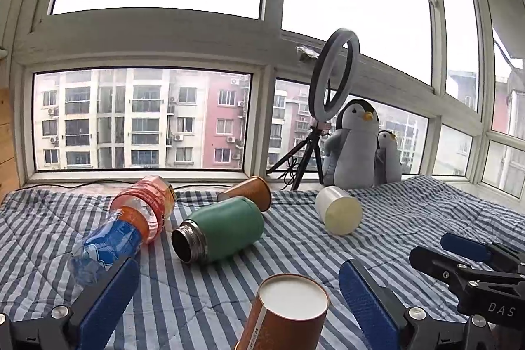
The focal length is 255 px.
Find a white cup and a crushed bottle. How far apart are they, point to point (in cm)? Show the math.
White cup: at (339, 210), depth ≈ 41.9 cm
Crushed bottle: at (114, 241), depth ≈ 25.1 cm
Difference across the image ≈ 31.3 cm
Depth difference = 41.9 - 25.1 = 16.8 cm
Straight-line distance = sqrt(difference across the image^2 + depth difference^2) = sqrt(31.3^2 + 16.8^2) = 35.5 cm
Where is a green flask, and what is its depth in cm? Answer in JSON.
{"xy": [220, 231], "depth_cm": 31.7}
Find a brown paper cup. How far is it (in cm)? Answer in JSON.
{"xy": [282, 332], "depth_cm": 14.5}
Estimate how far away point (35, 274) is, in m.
0.23
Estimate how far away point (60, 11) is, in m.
0.42
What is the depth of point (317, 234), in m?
0.43
